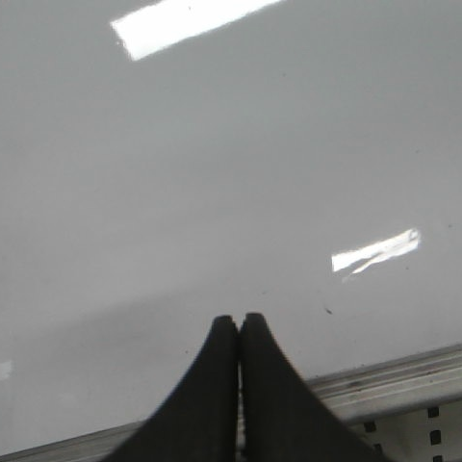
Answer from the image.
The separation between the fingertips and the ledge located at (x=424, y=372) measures 4.1 in.
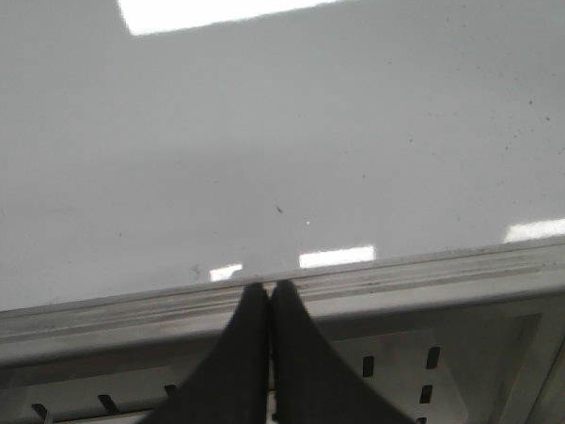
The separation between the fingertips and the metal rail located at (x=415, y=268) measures 3.2 in.
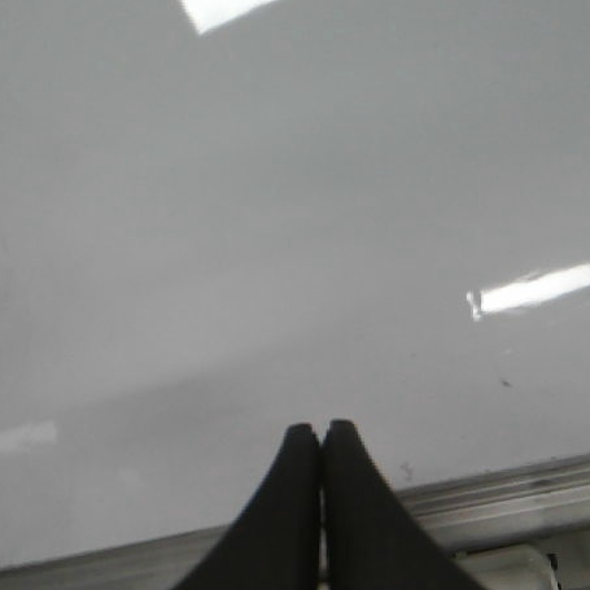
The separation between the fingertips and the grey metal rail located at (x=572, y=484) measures 3.9 in.
